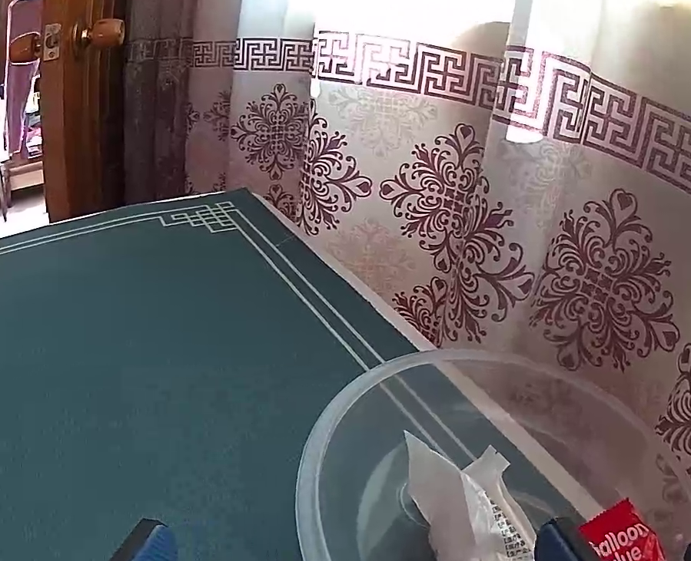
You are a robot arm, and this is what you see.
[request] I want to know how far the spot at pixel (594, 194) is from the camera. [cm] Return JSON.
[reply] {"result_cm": 29.1}
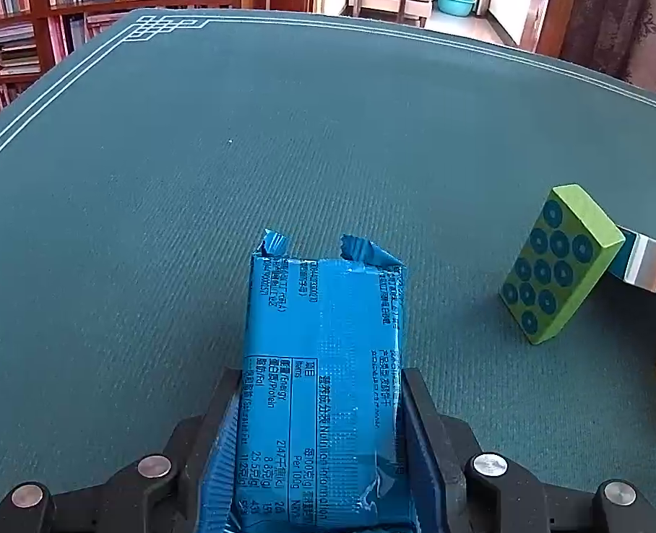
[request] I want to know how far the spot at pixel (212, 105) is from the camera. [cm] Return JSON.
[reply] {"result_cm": 26.9}
